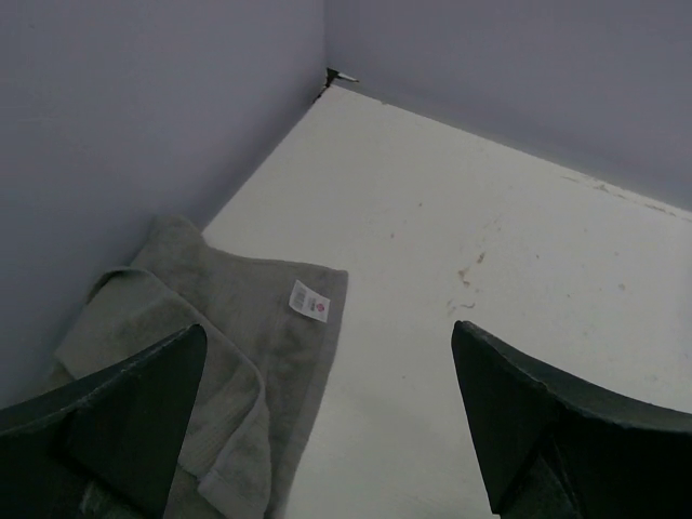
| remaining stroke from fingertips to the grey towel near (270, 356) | 126 mm |
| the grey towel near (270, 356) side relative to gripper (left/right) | Left |
